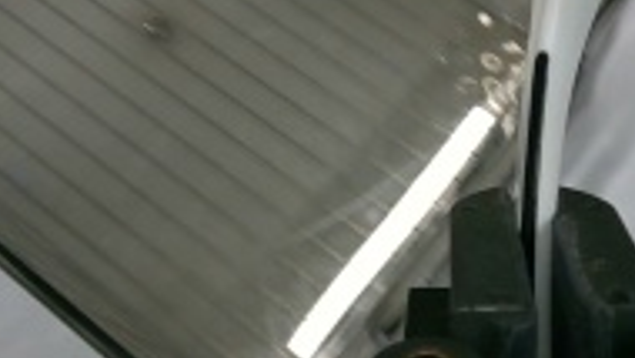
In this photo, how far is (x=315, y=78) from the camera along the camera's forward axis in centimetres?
24.4

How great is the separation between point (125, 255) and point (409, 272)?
84 mm

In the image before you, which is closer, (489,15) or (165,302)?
(165,302)

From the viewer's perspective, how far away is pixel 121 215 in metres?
0.23

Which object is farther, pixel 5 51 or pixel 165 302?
pixel 5 51

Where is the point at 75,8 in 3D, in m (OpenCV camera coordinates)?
(-0.079, -0.057, 0.267)

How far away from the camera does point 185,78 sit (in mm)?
250

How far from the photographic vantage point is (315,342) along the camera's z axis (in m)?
0.21

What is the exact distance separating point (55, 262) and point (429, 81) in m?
0.12

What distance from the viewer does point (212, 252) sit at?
8.85 inches

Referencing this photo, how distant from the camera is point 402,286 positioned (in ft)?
0.69

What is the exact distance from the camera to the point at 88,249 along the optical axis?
0.757ft

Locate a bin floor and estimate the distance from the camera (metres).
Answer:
(95,81), 0.254 metres

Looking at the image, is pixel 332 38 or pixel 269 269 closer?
pixel 269 269

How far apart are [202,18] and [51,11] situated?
0.165ft

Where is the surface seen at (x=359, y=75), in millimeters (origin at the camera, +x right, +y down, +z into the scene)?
(15, -34, 242)

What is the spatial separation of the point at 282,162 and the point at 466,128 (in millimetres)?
59

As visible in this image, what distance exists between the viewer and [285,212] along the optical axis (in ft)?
0.74
